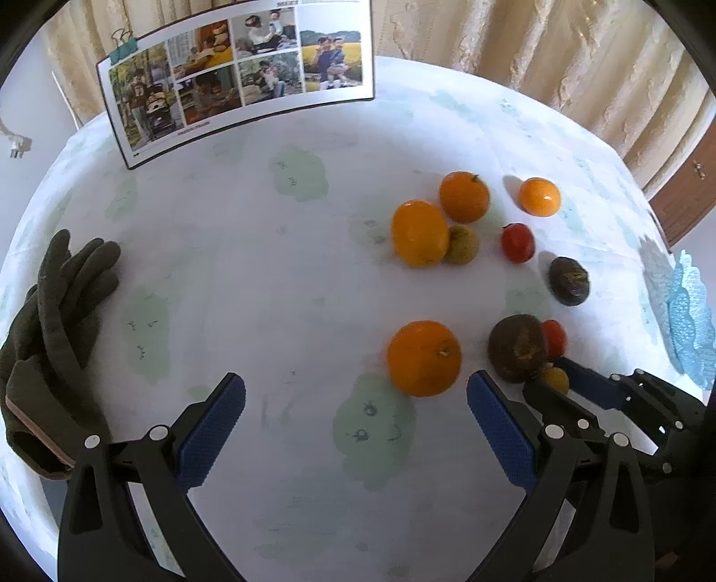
Relative to the camera, the orange near (424, 358) sits at a depth of 12.1 cm.
Seen from the camera, the spot at (562, 250) lies at a depth of 19.7 cm.
Ranking the spot at (409, 514) and the spot at (238, 279) by depth, the farther comes out as the spot at (238, 279).
Between the orange near (424, 358) and the spot at (254, 122), the distance is 27.4 cm.
Relative to the camera, the spot at (340, 220) sits at a depth of 18.6 cm.
The spot at (254, 122) and the spot at (533, 304) differ in depth, and the closer of them is the spot at (533, 304).
